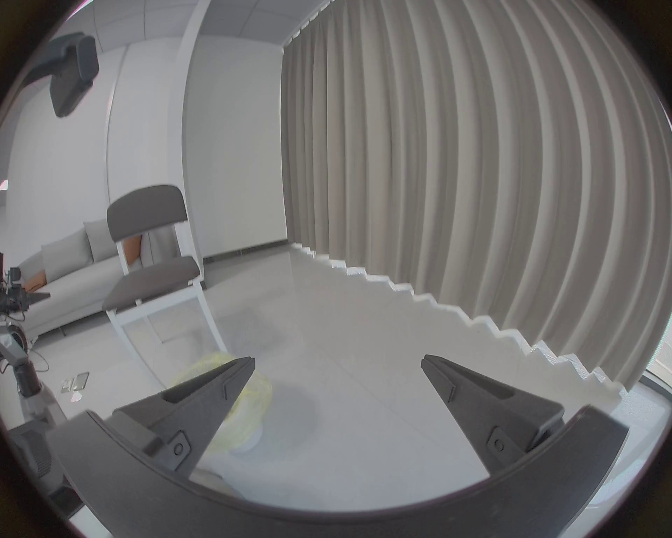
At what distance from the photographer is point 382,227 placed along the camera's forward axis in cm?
128.1

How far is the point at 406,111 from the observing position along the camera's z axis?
2.700ft

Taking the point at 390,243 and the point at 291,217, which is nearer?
the point at 390,243

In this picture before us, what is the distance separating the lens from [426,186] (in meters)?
0.880

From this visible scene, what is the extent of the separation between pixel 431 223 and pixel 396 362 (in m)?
0.760

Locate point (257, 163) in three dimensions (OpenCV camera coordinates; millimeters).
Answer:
(-949, -1282, 1914)

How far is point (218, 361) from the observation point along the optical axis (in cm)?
43.5

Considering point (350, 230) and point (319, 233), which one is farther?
point (319, 233)

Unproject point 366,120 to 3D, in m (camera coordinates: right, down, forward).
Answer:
(0.208, -1.025, 1.027)

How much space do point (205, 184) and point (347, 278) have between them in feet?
6.014

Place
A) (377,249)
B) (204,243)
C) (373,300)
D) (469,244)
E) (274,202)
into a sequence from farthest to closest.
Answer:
1. (274,202)
2. (204,243)
3. (377,249)
4. (373,300)
5. (469,244)

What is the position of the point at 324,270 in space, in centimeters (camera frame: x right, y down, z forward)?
(-10.6, 0.4, 164.1)

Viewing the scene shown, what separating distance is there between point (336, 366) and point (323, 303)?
490 millimetres

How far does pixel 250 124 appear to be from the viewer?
168.5 cm

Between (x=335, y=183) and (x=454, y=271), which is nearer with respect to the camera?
(x=454, y=271)

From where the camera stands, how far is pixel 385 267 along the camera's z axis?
138.3 cm

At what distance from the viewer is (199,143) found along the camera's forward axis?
1.420 meters

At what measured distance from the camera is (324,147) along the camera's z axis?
4.920 feet

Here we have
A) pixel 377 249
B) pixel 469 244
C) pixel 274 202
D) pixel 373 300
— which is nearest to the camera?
pixel 469 244

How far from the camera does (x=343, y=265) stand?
1.728 meters

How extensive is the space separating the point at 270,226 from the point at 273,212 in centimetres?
19.2

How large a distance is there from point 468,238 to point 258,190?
7.208 feet

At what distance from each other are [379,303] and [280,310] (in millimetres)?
621
